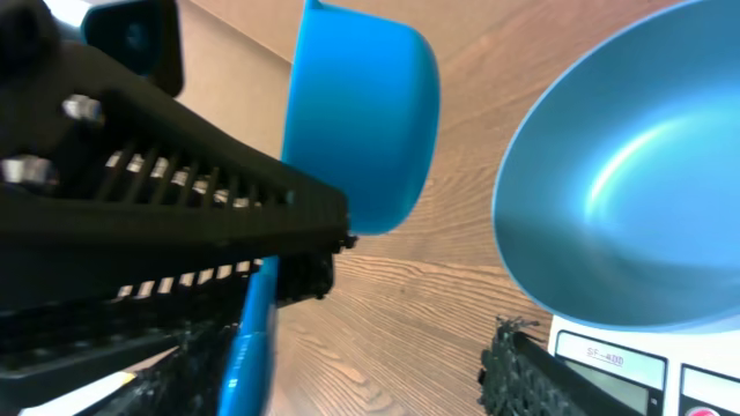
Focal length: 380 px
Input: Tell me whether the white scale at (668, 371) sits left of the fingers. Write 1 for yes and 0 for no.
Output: 0
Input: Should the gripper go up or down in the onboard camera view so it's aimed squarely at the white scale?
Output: down
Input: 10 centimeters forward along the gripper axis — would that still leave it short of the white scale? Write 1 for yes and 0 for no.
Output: 0
